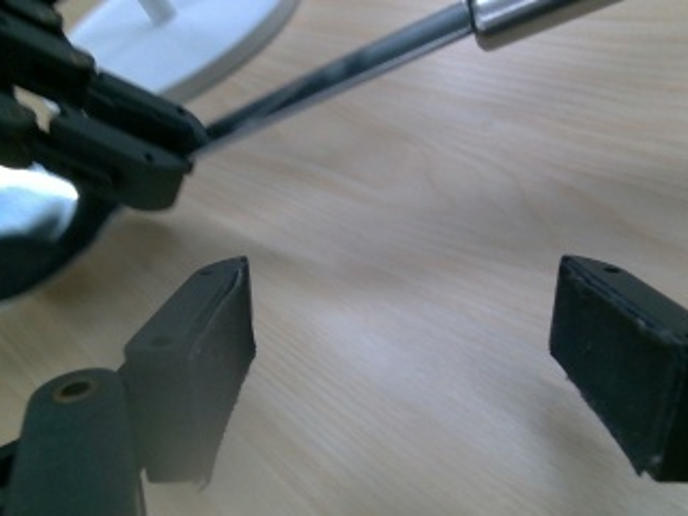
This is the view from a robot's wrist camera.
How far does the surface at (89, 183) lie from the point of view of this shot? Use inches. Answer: 6.0 in
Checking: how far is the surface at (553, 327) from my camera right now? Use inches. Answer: 3.7 in
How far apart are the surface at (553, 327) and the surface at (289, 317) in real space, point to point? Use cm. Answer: 9.9 cm
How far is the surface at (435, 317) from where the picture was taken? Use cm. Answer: 15.2 cm
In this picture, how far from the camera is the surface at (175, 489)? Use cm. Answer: 14.8 cm
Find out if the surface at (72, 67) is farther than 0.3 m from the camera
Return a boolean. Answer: False
